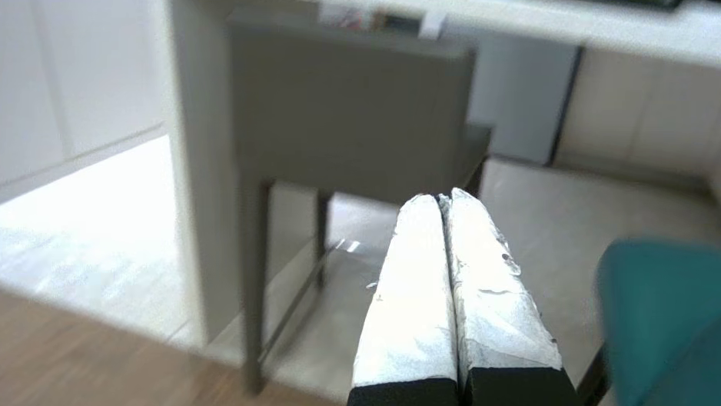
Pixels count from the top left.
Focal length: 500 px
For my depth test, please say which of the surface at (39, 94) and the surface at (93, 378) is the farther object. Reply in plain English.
The more distant is the surface at (39, 94).

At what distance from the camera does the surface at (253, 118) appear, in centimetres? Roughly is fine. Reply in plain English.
It's 78 centimetres away.

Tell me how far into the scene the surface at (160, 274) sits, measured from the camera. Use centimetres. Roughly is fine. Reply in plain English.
About 145 centimetres from the camera.

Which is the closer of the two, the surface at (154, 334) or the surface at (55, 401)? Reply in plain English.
the surface at (55, 401)

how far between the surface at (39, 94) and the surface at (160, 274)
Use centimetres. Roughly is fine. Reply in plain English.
Somewhere around 86 centimetres.

